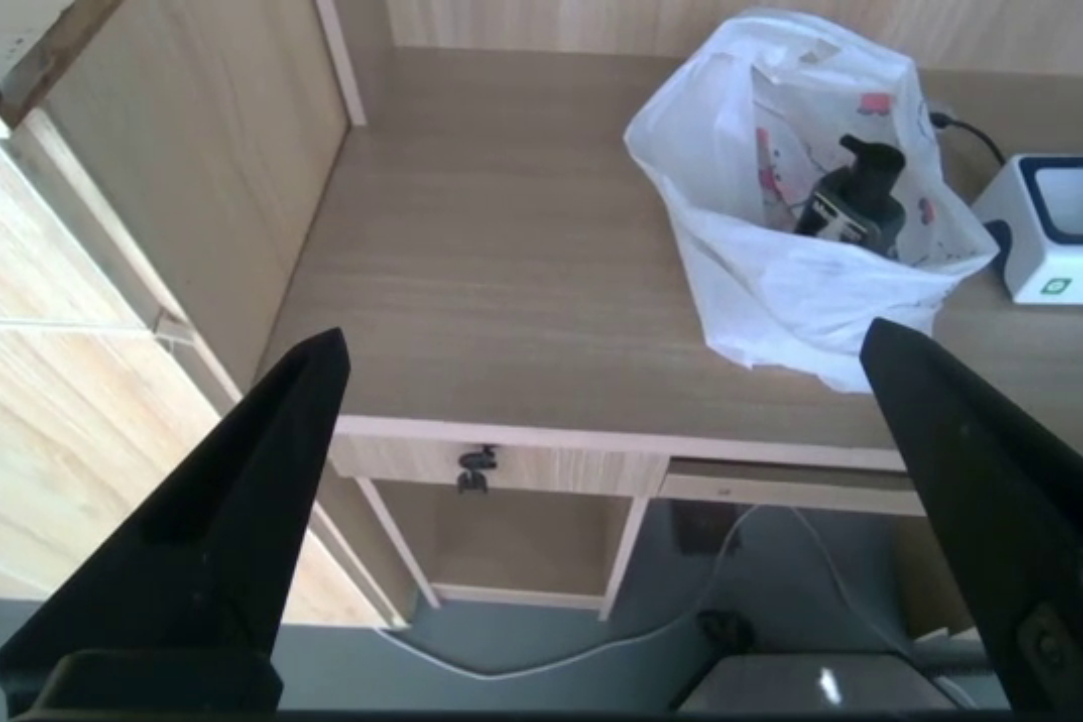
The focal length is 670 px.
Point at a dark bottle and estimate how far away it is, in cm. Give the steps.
Pixel: (852, 212)
Endpoints: (819, 183), (899, 204)
Size in the image = sqrt((899 - 819)**2 + (204 - 183)**2) = 83 px
Real size ~ 5.4 cm
Distance from the camera = focal length * real size / size in the image = 670 * 5.4 / 83 = 43.6 cm
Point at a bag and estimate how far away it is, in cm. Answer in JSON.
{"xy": [789, 83], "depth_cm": 58.8}
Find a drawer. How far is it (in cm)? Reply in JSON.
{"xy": [372, 456], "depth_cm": 54.9}
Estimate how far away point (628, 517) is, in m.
0.688
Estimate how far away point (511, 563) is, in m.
1.001
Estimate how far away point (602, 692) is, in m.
1.010
